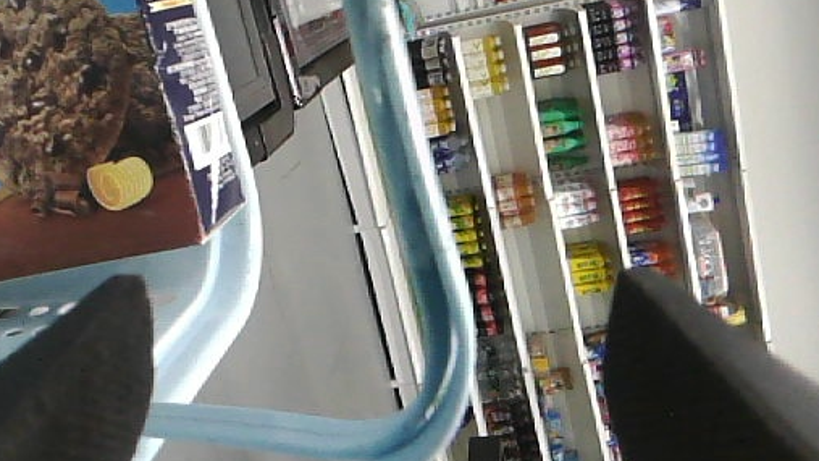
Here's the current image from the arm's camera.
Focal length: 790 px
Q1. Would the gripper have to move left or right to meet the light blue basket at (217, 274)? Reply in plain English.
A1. To grasp the light blue basket at (217, 274), the jaws have to slide left.

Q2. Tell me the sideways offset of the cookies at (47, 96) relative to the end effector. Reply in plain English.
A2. Laterally, the cookies at (47, 96) lie away from the gripper tips by 113 mm to the left.

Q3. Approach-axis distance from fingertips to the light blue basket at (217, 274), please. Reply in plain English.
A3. Moving straight along its axis, the tool tip reaches the level of the light blue basket at (217, 274) after 162 mm.

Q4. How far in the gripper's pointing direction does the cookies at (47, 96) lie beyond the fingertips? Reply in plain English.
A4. The along-axis distance from the fingertips to the cookies at (47, 96) works out to 160 mm.

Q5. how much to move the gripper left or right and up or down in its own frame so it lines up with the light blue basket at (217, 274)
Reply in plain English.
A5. To center the light blue basket at (217, 274) on the tool axis, the gripper moves 62 mm to the left and 93 mm down.

